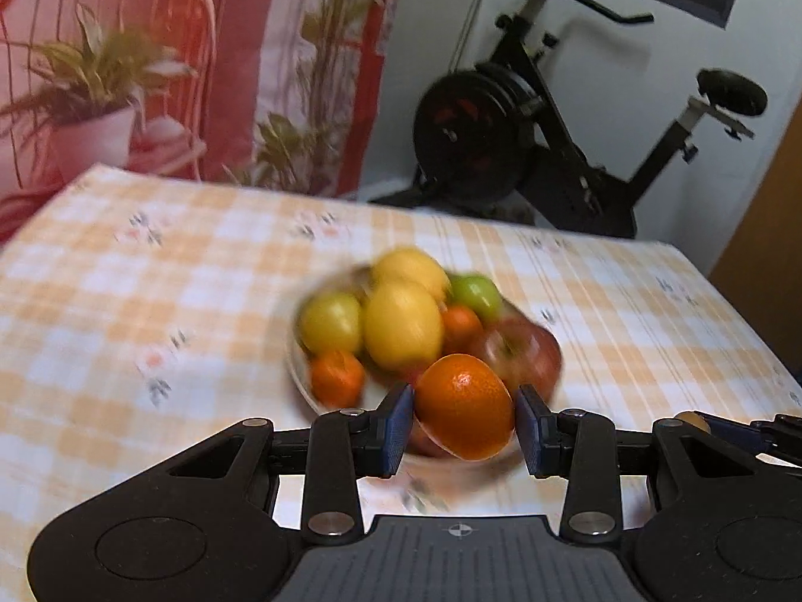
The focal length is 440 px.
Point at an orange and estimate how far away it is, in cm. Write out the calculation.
Location: (462, 401)
Edges: (428, 368), (502, 448)
Size in the image = √((502 − 428)² + (448 − 368)²) = 109 px
True size ≈ 3.8 cm
Depth = focal length × true size ÷ size in the image = 440 × 3.8 ÷ 109 = 15.3 cm
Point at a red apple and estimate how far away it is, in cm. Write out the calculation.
Location: (517, 348)
Edges: (491, 325), (555, 387)
Size in the image = √((555 − 491)² + (387 − 325)²) = 89 px
True size ≈ 5.9 cm
Depth = focal length × true size ÷ size in the image = 440 × 5.9 ÷ 89 = 29.2 cm
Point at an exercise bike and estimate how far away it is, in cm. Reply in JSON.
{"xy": [478, 153], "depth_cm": 139.7}
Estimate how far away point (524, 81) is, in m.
1.24
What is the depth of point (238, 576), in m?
0.04
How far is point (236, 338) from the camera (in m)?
0.30
